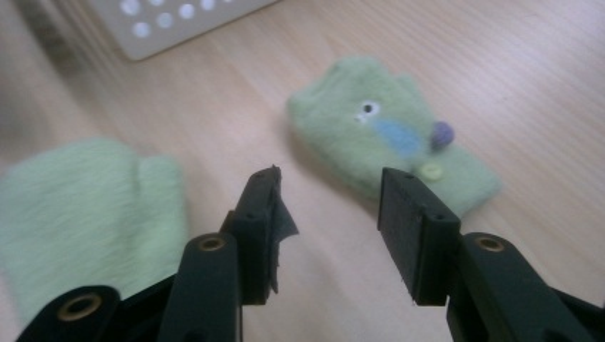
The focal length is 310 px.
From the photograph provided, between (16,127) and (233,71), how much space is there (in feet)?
0.42

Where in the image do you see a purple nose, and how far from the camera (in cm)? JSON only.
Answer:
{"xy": [443, 134], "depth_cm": 16.5}

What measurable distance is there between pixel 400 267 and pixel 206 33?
7.92 inches

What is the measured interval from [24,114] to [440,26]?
283 mm

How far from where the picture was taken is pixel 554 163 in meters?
0.19

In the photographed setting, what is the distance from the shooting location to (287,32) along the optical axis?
0.22 m

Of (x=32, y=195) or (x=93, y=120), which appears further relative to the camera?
(x=93, y=120)

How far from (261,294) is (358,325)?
0.09 metres

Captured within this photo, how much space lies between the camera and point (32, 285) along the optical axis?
0.13 metres

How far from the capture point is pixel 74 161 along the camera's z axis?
14.2 cm

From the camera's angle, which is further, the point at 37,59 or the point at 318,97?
the point at 37,59

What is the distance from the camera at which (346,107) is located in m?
0.16

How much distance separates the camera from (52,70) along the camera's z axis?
19.5cm

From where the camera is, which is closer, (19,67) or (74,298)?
(74,298)

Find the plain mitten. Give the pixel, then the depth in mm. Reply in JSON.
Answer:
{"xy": [77, 214], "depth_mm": 134}

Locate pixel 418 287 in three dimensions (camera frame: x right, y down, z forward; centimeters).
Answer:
(2.9, 2.8, 7.6)

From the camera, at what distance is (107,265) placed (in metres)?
0.13

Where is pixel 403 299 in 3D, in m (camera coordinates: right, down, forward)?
(0.049, 0.061, 0.147)

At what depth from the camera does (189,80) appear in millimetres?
197
